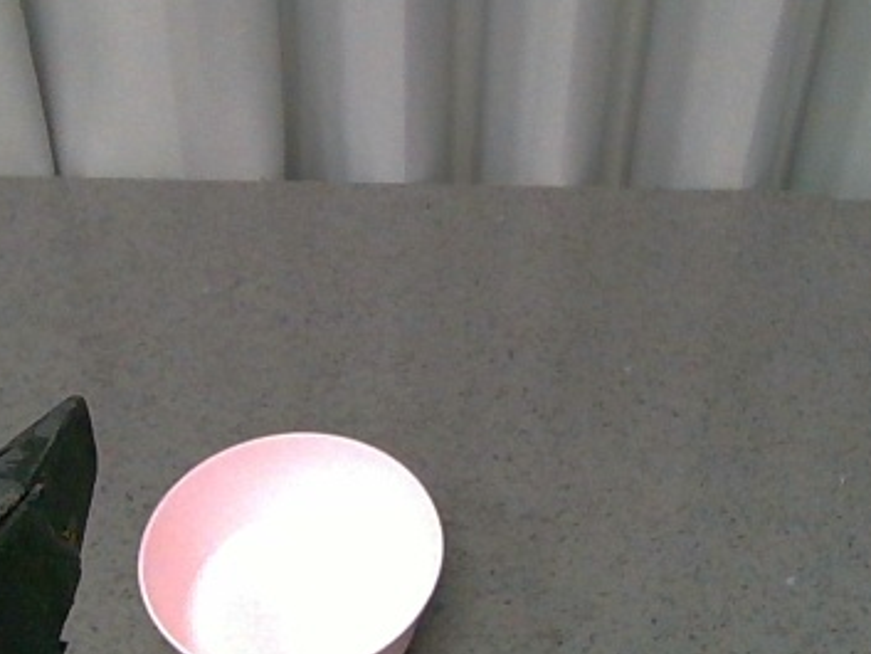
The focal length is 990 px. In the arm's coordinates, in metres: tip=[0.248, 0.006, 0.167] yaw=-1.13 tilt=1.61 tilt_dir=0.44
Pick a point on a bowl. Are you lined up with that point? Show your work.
Bowl: pixel (292, 554)
Where the gripper would land, going straight down: below the image
Error right in the image ≈ -0.060 m
Error up in the image ≈ 0.241 m
Image right, in the arm's axes = (cos(yaw), sin(yaw)) = (cos(-1.13), sin(-1.13)) = (0.427, -0.904)
Image up, in the arm's axes = (-sin(yaw), cos(yaw)) = (0.904, 0.427)
Move = error right * image right + error up * image up = -0.060 * (0.427, -0.904) + 0.241 * (0.904, 0.427) = (0.192, 0.157) m
Target = tip + move = (0.248, 0.006) + (0.192, 0.157) = (0.440, 0.163) m
Distance to move = sqrt(0.192^2 + 0.157^2) = 0.248 m
Lined up (within 0.02 m)? 0.248 >= 0.02, so no
